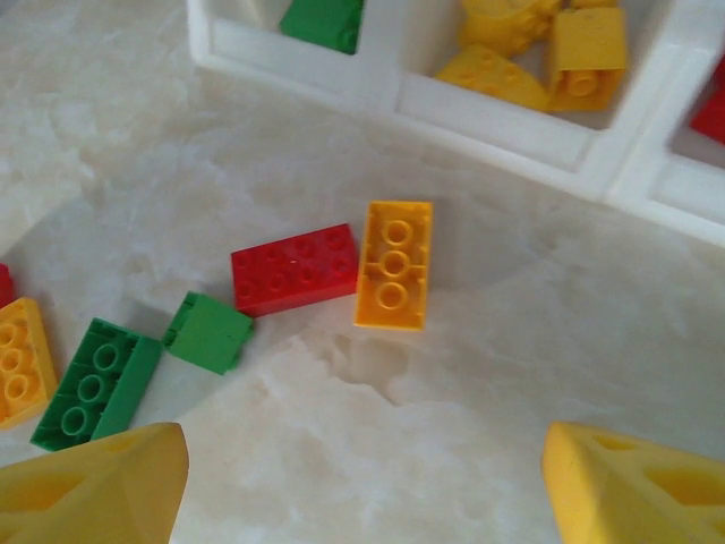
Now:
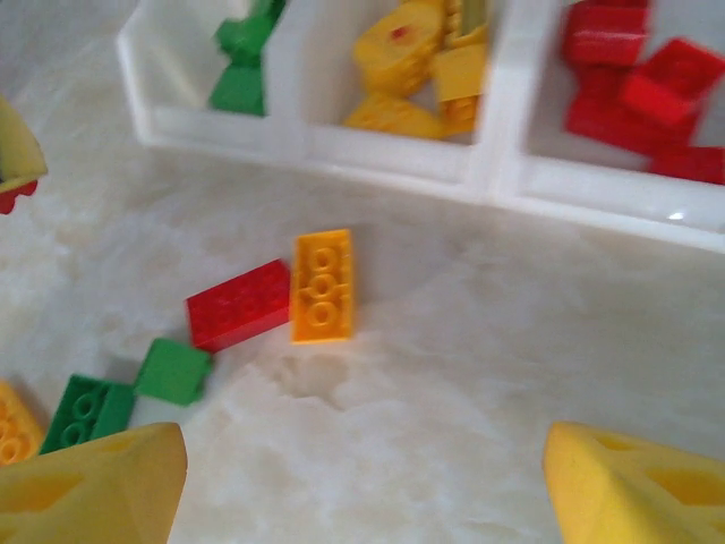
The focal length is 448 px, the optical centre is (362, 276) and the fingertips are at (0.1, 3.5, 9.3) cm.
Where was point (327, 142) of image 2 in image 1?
[424, 97]
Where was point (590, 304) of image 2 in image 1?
[694, 332]
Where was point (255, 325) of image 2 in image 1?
[311, 296]
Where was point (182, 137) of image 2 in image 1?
[242, 62]
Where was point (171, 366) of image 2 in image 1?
[209, 328]
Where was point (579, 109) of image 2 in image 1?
[717, 107]
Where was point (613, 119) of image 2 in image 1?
out of view
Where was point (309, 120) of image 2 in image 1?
[404, 67]
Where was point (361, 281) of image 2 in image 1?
[434, 264]
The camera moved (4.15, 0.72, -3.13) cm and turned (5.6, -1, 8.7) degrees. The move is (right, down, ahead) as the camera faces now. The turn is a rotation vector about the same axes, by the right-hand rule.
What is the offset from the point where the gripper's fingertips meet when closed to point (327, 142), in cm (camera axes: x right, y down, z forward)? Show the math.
Match in image 1: (424, 97)
Lens distortion: small
Corrected for the turn = (424, 97) rotated by (-5.6, 1, -8.7) degrees = (406, 138)
Shift in x = 406 − 327 = 79 px
Pixels from centre = 406 − 362 = 44 px
Depth = (focal length × move right − pixels from centre × move ahead) ÷ shift = (448 × 4.15 − 44 × (-3.13)) ÷ 79 = (1859.2 − (-137.72)) ÷ 79 = 1996.92 ÷ 79 = 25.3 cm
Right of the camera = (x − centre x) × depth ÷ focal length = (327 − 362) × 25.3 ÷ 448 = -2.0 cm
Down from the camera = (y − centre y) × depth ÷ focal length = (142 − 276) × 25.3 ÷ 448 = -7.6 cm
From the fingertips = (right, down, depth) − fingertips = (-2.0, -7.6, 25.3) − (0.1, 3.5, 9.3) = (-2.1, -11.1, 16.0) cm
If I closed now, would that point be between the fingertips? no
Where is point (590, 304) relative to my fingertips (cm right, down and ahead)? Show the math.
Match in image 1: (694, 332)
Lens distortion: small
Corrected for the turn = (694, 332) rotated by (-5.6, 1, -8.7) degrees = (718, 325)
Shift in x = 718 − 590 = 128 px
Pixels from centre = 718 − 362 = 356 px
Depth = (focal length × move right − pixels from centre × move ahead) ÷ shift = (448 × 4.15 − 356 × (-3.13)) ÷ 128 = (1859.2 − (-1114.28)) ÷ 128 = 2973.48 ÷ 128 = 23.2 cm
Right of the camera = (x − centre x) × depth ÷ focal length = (590 − 362) × 23.2 ÷ 448 = 11.8 cm
Down from the camera = (y − centre y) × depth ÷ focal length = (304 − 276) × 23.2 ÷ 448 = 1.4 cm
From the fingertips = (right, down, depth) − fingertips = (11.8, 1.4, 23.2) − (0.1, 3.5, 9.3) = (11.7, -2.1, 13.9) cm
If I closed now, would that point be between the fingertips? no
